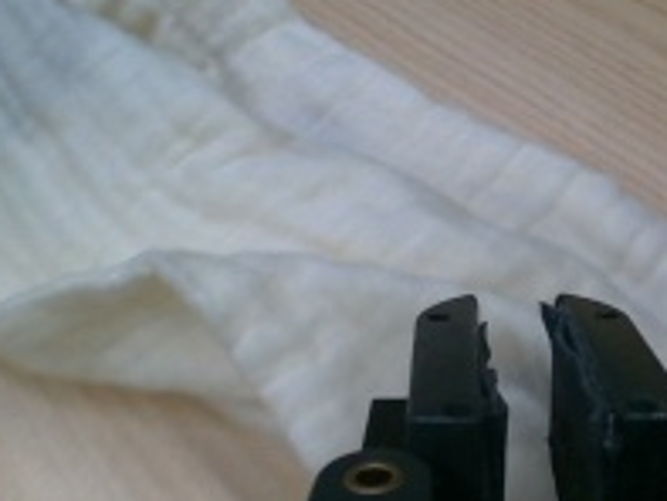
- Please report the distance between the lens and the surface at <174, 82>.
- 20.1 centimetres.
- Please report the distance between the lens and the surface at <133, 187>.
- 18.9 centimetres.
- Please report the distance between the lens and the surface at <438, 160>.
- 18.0 centimetres.
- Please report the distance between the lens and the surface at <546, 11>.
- 19.9 centimetres.
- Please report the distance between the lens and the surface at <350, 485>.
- 6.7 centimetres.
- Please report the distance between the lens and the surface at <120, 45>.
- 21.2 centimetres.
